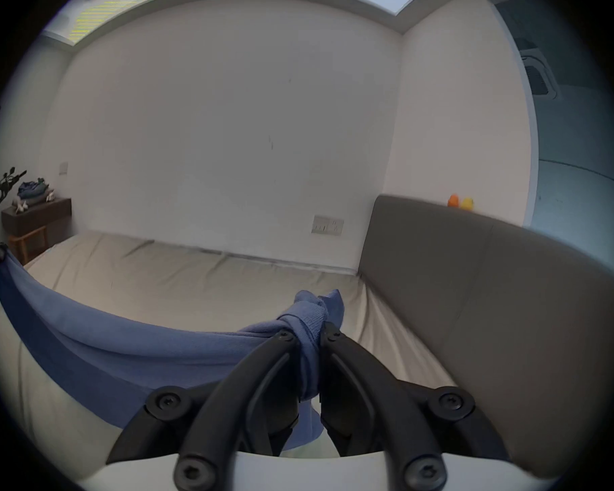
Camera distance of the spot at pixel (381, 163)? 1013 millimetres
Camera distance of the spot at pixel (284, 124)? 872 millimetres
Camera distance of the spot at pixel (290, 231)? 1057 millimetres
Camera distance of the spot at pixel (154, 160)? 786 millimetres
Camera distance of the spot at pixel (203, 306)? 579 millimetres
